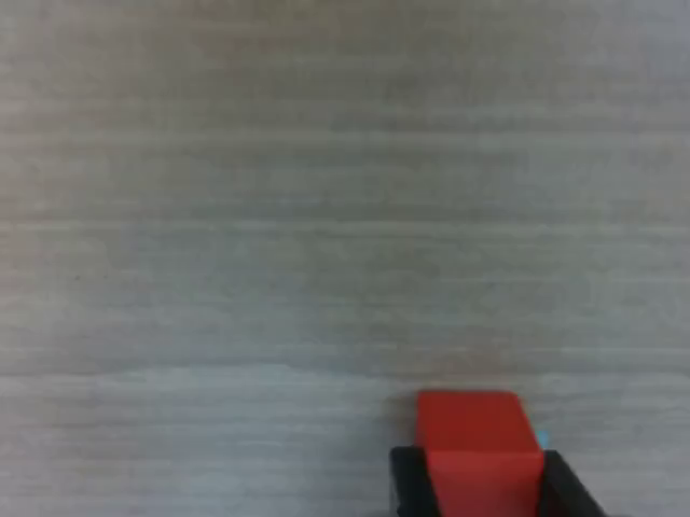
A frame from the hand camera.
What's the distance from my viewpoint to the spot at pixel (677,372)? 16.7 centimetres
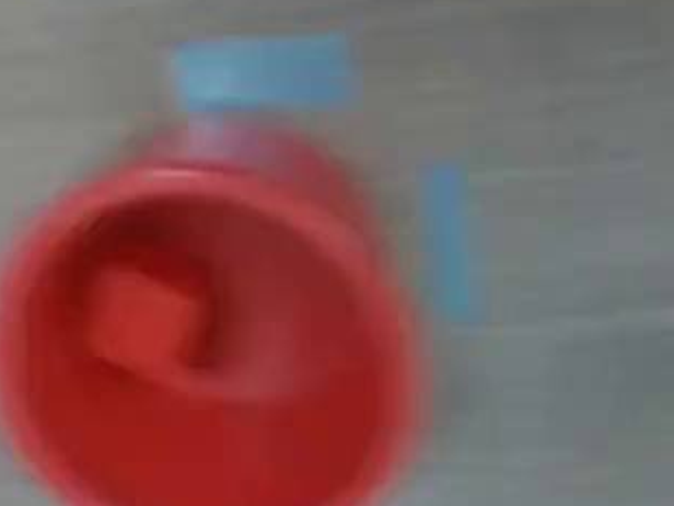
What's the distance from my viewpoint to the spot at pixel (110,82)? 33.8 centimetres
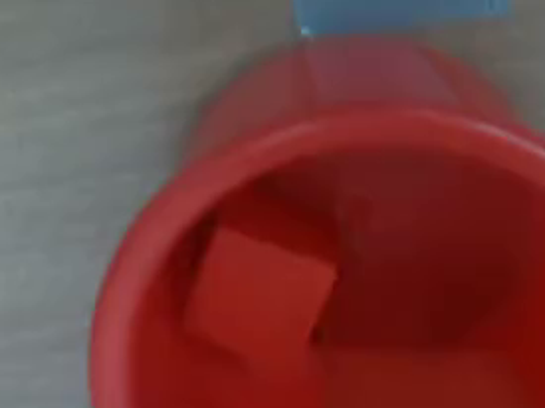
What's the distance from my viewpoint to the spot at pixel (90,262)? 27.3 centimetres
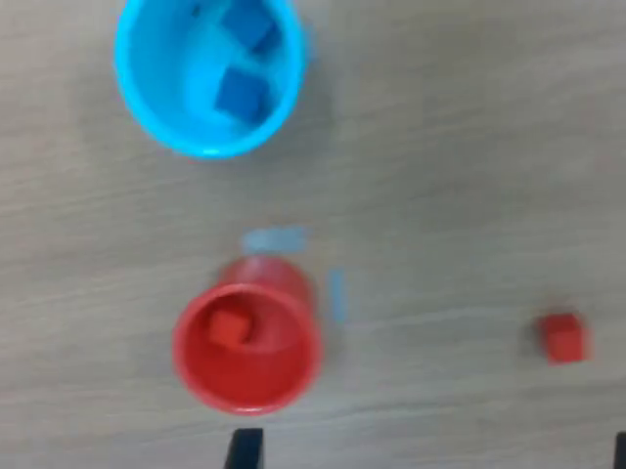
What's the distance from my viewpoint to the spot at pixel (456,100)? 38.9 centimetres
